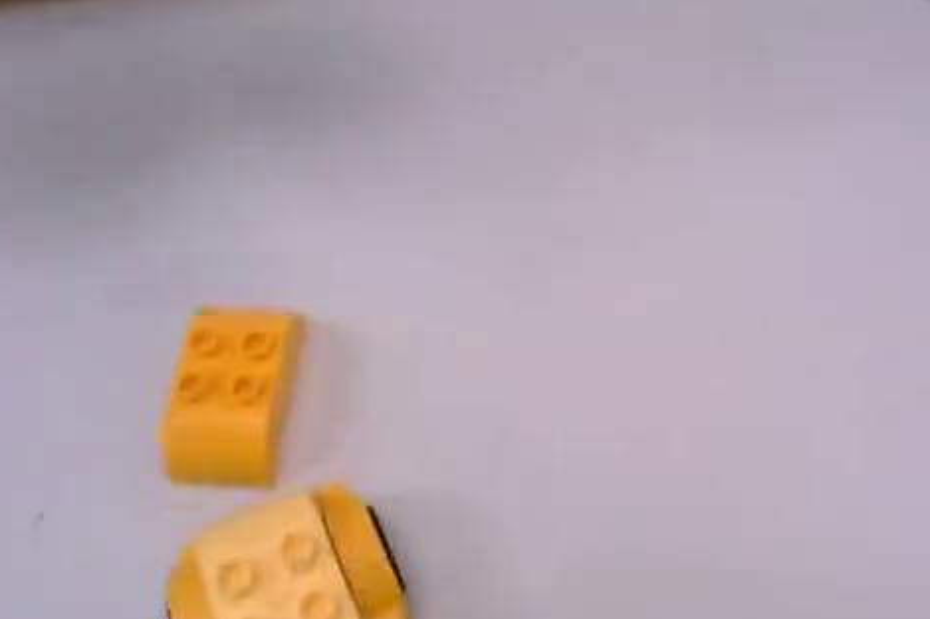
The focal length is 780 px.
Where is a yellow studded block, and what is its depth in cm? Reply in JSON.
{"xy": [236, 368], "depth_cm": 24.4}
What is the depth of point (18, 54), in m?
0.328
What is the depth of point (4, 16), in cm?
33.7
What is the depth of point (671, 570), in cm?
24.5
